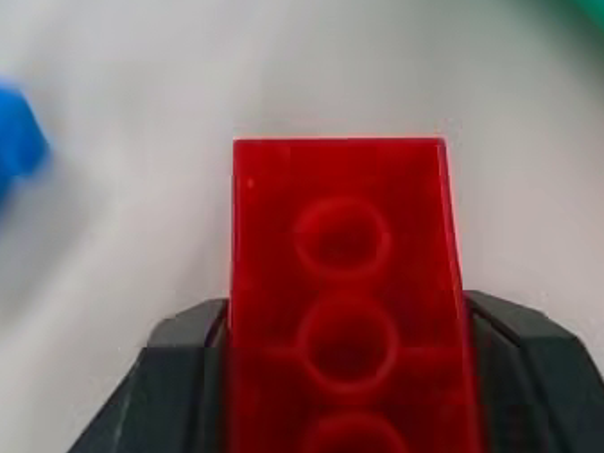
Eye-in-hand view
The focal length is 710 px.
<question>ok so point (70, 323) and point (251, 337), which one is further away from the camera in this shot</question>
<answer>point (70, 323)</answer>
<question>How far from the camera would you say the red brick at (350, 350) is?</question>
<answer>8.5 centimeters</answer>
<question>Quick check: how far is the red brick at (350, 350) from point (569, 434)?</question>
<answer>2.9 centimeters</answer>
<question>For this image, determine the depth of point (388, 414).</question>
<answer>8.0 centimeters</answer>
